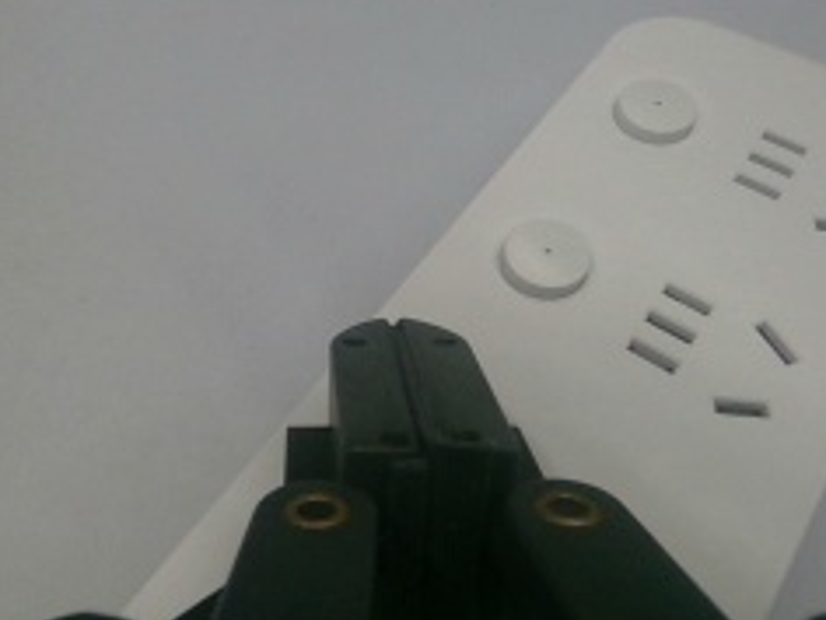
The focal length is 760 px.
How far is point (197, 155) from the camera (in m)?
0.184
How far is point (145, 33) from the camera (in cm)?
20.8
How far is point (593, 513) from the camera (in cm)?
6.9
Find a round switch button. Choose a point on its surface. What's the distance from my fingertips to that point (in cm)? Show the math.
Where the fingertips would meet: pixel (367, 383), depth ≈ 11.2 cm
Round switch button: pixel (656, 113), depth ≈ 13.8 cm
Forward = object depth - fingertip depth = 13.8 - 11.2 = 2.6 cm
Right of the fingertips ≈ 5.5 cm
Down from the fingertips ≈ -4.8 cm
Total distance = √(forward² + right² + down²) = √(2.6² + 5.5² + (-4.8)²) = 7.7 cm
